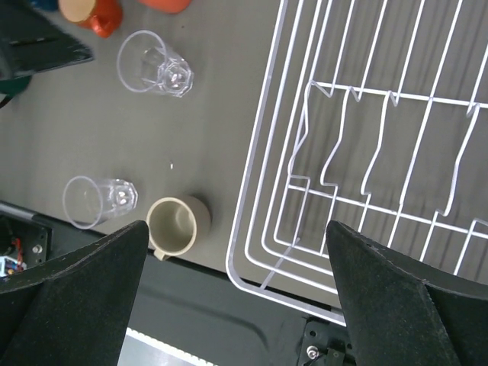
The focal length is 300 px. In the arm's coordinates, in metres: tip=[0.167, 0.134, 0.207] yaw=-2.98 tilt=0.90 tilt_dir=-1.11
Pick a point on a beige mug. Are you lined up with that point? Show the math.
Beige mug: pixel (177, 223)
Spot straight below the gripper: (300, 200)
Offset right in the image ≈ -0.160 m
Offset up in the image ≈ -0.035 m
Image right, in the arm's axes = (cos(yaw), sin(yaw)) = (cos(-2.98), sin(-2.98)) = (-0.987, -0.161)
Image up, in the arm's axes = (-sin(yaw), cos(yaw)) = (0.161, -0.987)
Move = offset right * image right + offset up * image up = -0.160 * (-0.987, -0.161) + (-0.035) * (0.161, -0.987) = (0.152, 0.060) m
Goal = tip + move = (0.167, 0.134) + (0.152, 0.060) = (0.319, 0.194) m
Length of the move = sqrt(0.152^2 + 0.060^2) = 0.163 m
Lined up (within 0.02 m)? 0.163 >= 0.02, so no
